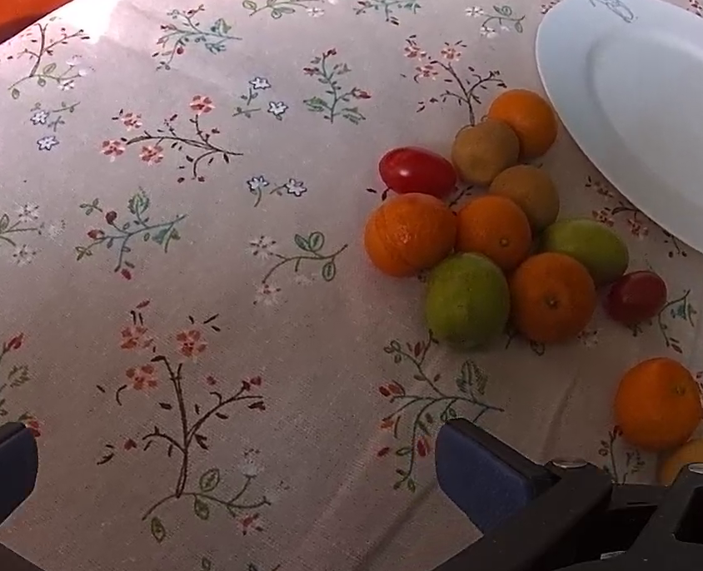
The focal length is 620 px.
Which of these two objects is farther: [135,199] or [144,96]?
[144,96]

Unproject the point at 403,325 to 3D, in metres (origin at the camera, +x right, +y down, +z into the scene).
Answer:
(0.018, 0.014, 0.216)

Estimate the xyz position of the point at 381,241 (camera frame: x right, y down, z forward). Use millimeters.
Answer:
(10, -15, 210)

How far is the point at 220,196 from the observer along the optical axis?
0.778 ft

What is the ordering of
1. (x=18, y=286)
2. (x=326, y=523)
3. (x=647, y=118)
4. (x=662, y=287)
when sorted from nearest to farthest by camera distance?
(x=326, y=523), (x=18, y=286), (x=662, y=287), (x=647, y=118)

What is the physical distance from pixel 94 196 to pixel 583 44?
0.262m

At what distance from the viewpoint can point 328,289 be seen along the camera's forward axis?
22.1 centimetres

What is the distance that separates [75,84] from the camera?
263mm

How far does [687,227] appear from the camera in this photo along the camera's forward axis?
0.807ft

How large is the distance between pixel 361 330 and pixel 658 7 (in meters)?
0.299

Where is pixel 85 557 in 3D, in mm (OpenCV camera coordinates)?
(-74, 80, 156)

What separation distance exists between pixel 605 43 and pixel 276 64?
188 mm

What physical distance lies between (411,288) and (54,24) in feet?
0.770

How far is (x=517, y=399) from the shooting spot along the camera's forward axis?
20.5 cm

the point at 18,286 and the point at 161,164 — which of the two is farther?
the point at 161,164

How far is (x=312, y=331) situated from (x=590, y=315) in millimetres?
98

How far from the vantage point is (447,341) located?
0.666ft

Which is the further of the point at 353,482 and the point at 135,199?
the point at 135,199

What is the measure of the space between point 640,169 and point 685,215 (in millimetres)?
31

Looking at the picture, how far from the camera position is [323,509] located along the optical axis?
0.177 metres

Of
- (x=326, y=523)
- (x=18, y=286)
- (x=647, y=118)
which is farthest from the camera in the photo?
(x=647, y=118)

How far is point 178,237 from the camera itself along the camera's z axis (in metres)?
0.224

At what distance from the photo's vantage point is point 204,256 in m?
0.221
